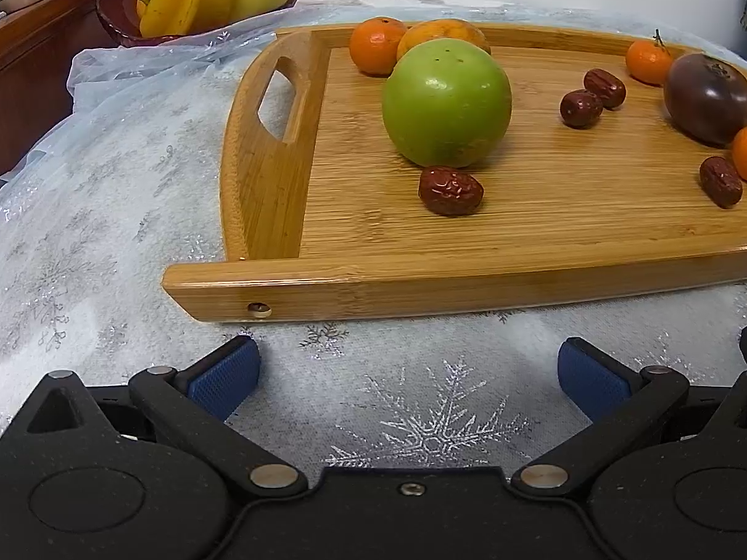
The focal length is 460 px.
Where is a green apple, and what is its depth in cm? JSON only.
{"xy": [446, 94], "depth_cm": 18.1}
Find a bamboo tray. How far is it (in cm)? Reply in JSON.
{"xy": [600, 211], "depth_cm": 19.6}
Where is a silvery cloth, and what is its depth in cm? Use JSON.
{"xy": [45, 278], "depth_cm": 17.6}
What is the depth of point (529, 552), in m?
0.045
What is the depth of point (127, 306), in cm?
16.4
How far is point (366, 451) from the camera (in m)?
0.130
